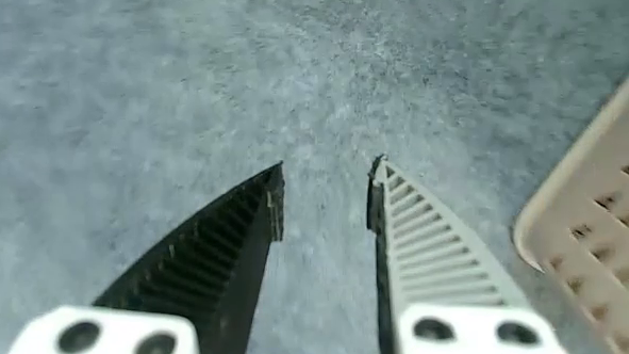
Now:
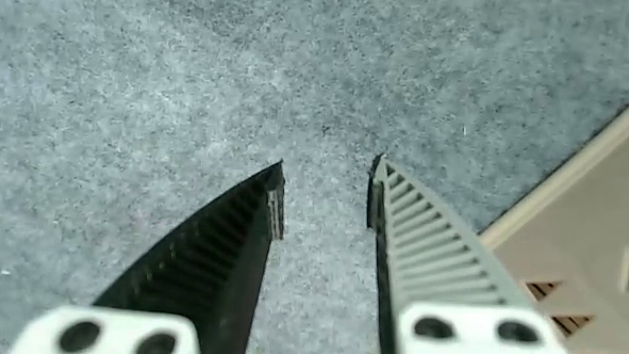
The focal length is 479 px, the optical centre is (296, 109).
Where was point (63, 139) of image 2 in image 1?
[227, 129]
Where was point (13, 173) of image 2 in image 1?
[194, 162]
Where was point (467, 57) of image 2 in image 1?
out of view
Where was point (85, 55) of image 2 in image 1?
[235, 62]
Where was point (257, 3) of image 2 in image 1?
out of view
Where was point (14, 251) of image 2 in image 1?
hidden
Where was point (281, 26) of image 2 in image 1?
[376, 7]
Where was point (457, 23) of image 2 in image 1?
out of view
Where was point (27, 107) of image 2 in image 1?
[198, 109]
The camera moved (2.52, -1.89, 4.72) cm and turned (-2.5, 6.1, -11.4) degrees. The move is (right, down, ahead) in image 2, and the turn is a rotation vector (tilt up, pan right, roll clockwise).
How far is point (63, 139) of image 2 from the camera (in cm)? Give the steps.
Same point in image 1: (227, 129)
Lens distortion: small
With the camera's turn undone = (227, 129) rotated by (2.5, -6.1, 11.4) degrees = (174, 89)
Shift in x = 174 − 63 = 111 px
Pixels from centre = 174 − 296 = -122 px
Depth = (focal length × move right − pixels from centre × move ahead) ÷ shift = (479 × 2.52 − (-122) × 4.72) ÷ 111 = (1207.08 − (-575.84)) ÷ 111 = 1782.92 ÷ 111 = 16.1 cm
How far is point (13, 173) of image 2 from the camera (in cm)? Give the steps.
Same point in image 1: (194, 162)
Lens distortion: small
With the camera's turn undone = (194, 162) rotated by (2.5, -6.1, 11.4) degrees = (133, 115)
Shift in x = 133 − 13 = 120 px
Pixels from centre = 133 − 296 = -163 px
Depth = (focal length × move right − pixels from centre × move ahead) ÷ shift = (479 × 2.52 − (-163) × 4.72) ÷ 120 = (1207.08 − (-769.36)) ÷ 120 = 1976.44 ÷ 120 = 16.5 cm
